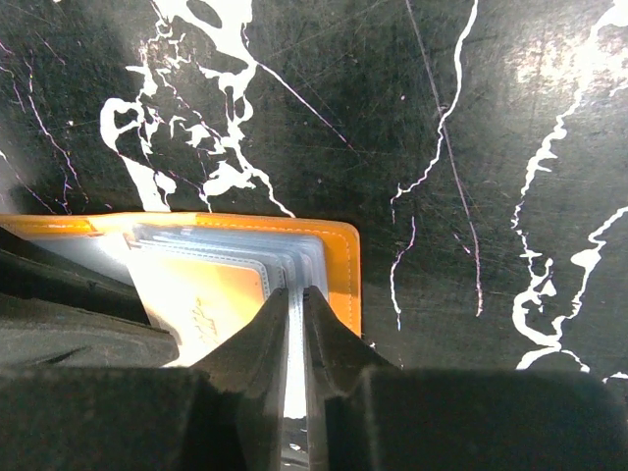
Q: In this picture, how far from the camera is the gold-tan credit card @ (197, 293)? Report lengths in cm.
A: I'd say 15.5cm.
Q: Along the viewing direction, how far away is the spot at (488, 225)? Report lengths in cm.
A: I'd say 12.7cm.
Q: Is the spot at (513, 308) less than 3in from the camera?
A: no
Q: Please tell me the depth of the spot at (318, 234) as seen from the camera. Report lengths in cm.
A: Looks like 14.1cm.
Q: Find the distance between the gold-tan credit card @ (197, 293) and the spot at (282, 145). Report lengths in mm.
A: My estimate is 65mm.
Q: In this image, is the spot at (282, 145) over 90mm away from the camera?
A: yes
